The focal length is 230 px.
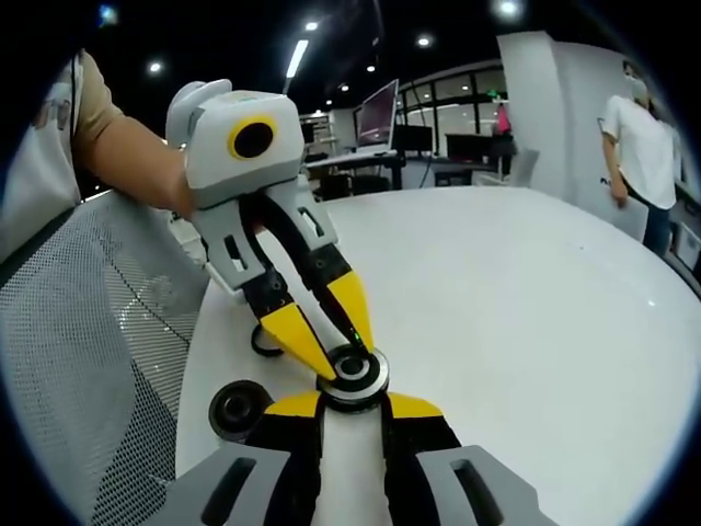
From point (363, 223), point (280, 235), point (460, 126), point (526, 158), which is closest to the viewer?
point (280, 235)

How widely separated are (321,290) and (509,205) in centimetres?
59.2

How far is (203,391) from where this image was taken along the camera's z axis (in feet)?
0.414

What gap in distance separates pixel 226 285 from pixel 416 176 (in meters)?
1.959

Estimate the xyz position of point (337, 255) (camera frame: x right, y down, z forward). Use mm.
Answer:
(-9, -13, 137)

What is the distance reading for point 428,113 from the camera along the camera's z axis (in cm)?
284.6

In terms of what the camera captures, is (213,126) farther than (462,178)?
No

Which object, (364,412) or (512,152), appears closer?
(364,412)

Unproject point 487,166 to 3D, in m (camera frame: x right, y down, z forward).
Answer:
(1.259, -1.050, 1.707)

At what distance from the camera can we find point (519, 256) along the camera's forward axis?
251 mm

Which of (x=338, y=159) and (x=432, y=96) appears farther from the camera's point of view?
(x=432, y=96)

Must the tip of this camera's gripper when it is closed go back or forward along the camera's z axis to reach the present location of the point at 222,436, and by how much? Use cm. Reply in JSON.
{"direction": "back", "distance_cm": 3.9}

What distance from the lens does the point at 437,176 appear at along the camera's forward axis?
172.4 cm

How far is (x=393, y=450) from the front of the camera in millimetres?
65

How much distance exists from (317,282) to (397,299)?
0.094 meters

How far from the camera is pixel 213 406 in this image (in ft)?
0.327

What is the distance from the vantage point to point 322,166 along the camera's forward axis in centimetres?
58.3

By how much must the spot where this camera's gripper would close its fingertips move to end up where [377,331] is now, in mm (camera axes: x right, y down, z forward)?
(14, -22, 46)

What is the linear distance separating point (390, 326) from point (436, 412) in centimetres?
9.7

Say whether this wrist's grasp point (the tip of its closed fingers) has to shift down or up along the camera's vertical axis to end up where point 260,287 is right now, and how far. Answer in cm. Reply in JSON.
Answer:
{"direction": "up", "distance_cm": 5.7}

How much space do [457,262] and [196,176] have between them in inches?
10.18

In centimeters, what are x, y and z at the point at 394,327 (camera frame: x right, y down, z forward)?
(3.2, 3.7, 17.4)

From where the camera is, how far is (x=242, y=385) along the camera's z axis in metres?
0.115

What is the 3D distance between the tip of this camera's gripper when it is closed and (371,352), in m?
0.021

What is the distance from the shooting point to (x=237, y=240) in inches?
4.71

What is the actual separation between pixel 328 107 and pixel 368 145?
3796 mm

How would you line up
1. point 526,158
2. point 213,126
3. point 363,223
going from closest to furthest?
point 213,126 → point 363,223 → point 526,158
